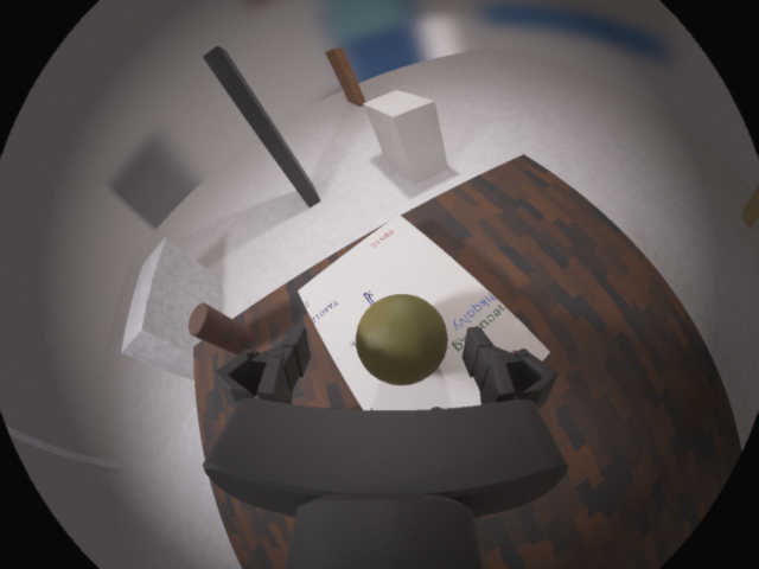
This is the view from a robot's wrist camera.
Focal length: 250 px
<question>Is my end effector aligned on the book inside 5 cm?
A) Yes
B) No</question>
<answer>A</answer>
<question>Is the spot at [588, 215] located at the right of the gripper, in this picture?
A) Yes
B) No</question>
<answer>A</answer>
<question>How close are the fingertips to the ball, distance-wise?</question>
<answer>1.7 cm.</answer>
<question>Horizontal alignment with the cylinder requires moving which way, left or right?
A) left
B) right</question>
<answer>A</answer>
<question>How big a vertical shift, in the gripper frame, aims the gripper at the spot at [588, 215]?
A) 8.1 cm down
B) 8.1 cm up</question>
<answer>B</answer>
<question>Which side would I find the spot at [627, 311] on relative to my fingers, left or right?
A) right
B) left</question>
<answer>A</answer>
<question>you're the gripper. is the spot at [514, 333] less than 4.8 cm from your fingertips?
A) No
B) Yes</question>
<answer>A</answer>
